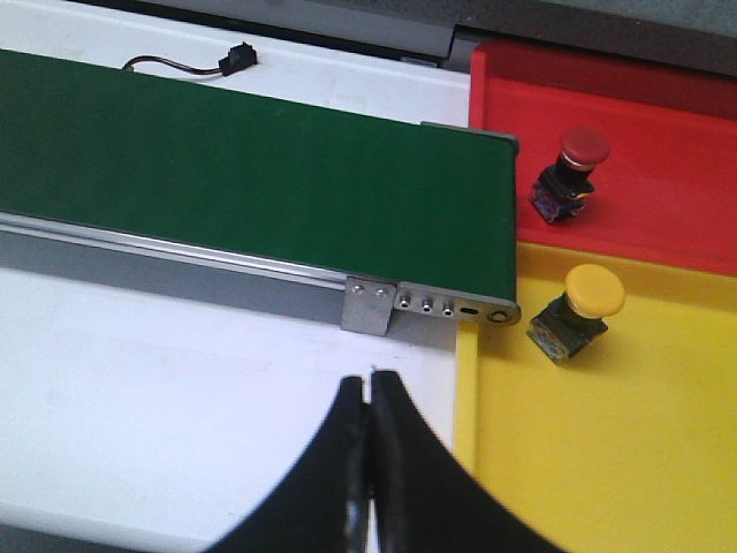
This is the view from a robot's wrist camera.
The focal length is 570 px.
- Distance of point (518, 419) from the lens (m)?
- Around 0.386 m.
- How far off is point (639, 131) from whoever took this picture (m)?
- Around 0.566 m.
- How far is it from point (639, 131) over to point (518, 419) (m)?
- Around 0.341 m.
- quick q: point (658, 196) under 0.4 m from the cam? True or false?
- False.
- Am I right that point (518, 105) is closer to the camera than point (475, 245), or not? True or false?
- False.
